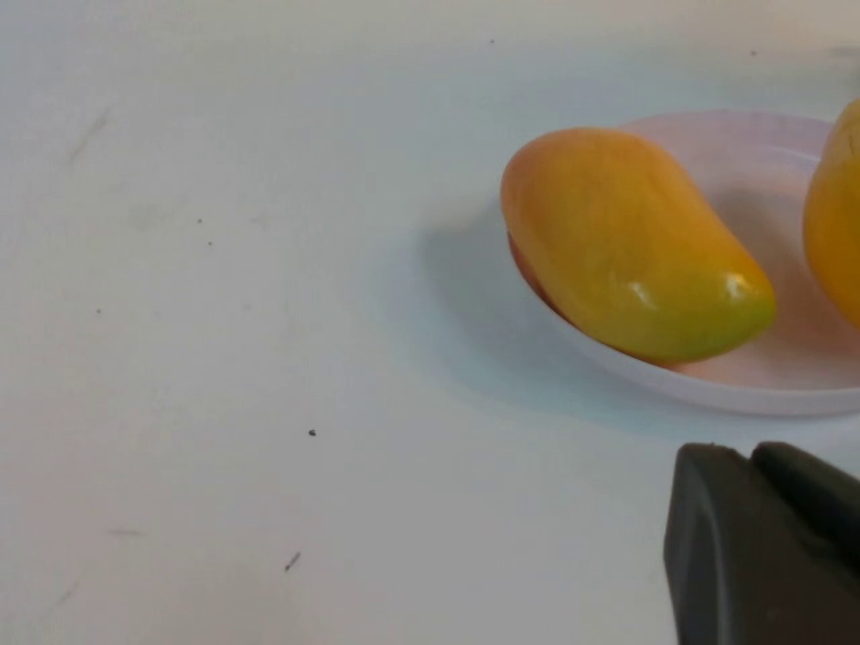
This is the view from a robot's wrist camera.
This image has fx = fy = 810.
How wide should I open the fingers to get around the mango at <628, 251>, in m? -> Roughly 0.063 m.
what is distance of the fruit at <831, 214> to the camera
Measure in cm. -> The camera is 27.1 cm from the fruit at <831, 214>.
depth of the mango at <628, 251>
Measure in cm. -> About 26.5 cm.
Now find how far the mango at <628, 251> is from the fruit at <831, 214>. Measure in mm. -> I get 69 mm.
